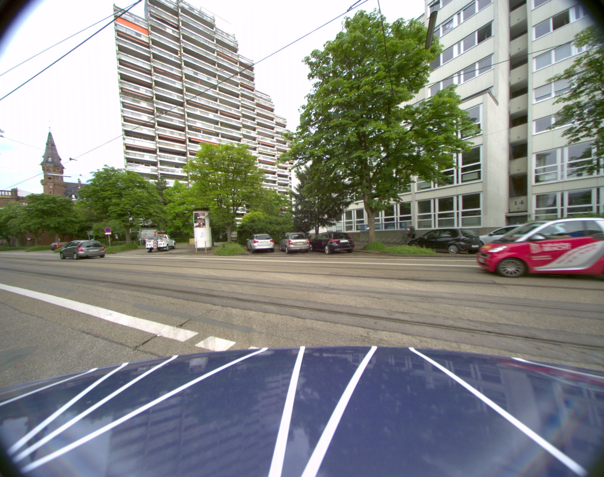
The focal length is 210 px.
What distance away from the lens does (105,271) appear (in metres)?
10.6

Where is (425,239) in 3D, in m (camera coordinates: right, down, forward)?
(7.18, -0.10, 12.46)

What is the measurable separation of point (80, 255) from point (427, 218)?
30.9 metres

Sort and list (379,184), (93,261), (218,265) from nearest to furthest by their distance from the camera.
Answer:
(218,265)
(379,184)
(93,261)

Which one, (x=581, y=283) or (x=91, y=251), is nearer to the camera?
(x=581, y=283)

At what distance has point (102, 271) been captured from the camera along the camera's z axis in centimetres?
1060

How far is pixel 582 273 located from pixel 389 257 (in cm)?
682

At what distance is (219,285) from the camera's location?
6.63 m

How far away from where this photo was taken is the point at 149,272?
384 inches

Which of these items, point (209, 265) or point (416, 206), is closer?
point (209, 265)

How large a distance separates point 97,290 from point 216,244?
20.9 meters

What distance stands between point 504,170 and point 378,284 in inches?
905

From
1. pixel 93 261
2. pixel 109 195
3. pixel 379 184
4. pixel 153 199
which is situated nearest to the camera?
pixel 379 184

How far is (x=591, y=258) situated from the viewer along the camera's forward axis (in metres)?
4.84

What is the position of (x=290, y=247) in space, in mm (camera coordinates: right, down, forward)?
(-863, 447, 14349)

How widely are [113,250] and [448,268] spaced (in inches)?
1256

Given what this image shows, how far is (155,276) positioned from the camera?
8.56 m

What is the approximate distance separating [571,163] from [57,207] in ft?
233

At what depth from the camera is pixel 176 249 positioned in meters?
26.2

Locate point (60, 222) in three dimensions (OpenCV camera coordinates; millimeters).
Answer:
(-44034, -3300, 38565)

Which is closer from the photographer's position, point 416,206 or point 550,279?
point 550,279

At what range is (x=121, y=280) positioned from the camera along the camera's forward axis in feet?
26.8

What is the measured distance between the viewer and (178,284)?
22.7 feet
